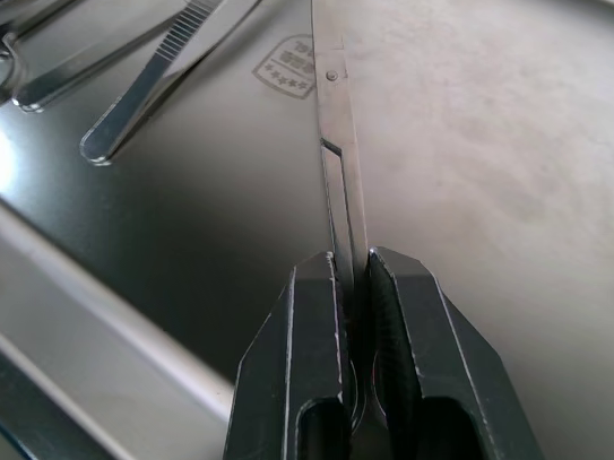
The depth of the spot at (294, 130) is 13 centimetres.
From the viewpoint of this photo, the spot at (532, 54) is 14 centimetres away.
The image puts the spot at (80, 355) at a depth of 10 centimetres.
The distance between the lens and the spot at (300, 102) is 13 centimetres.
